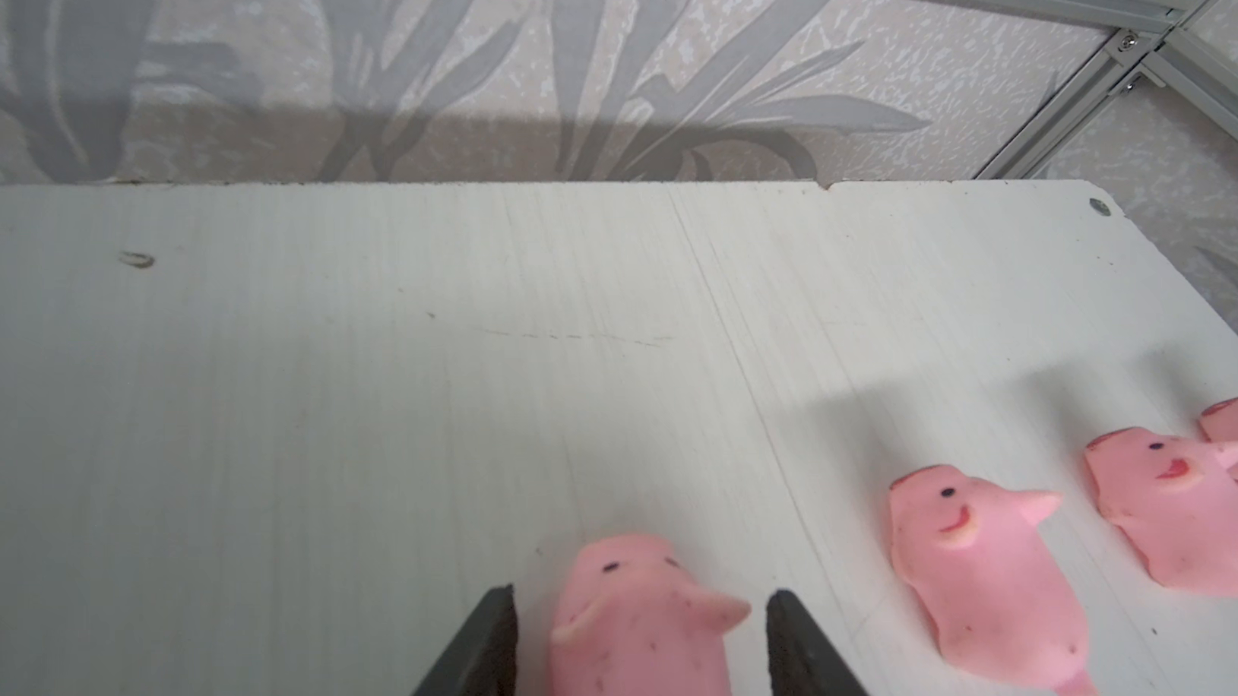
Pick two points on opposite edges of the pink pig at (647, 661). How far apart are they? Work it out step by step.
Actual span ≈ 2.9 cm
Endpoints: (550, 661), (726, 661)
Span in the image = 726 - 550 = 176 px
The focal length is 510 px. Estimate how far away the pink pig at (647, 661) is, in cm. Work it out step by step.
Distance from the camera = focal length × actual span / span in the image = 510 × 2.9 / 176 = 8.4 cm
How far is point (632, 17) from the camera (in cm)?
31.3
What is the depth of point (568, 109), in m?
0.348
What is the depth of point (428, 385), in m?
0.120
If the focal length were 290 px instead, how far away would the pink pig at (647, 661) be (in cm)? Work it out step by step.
Distance from the camera = focal length × actual span / span in the image = 290 × 2.9 / 176 = 4.8 cm
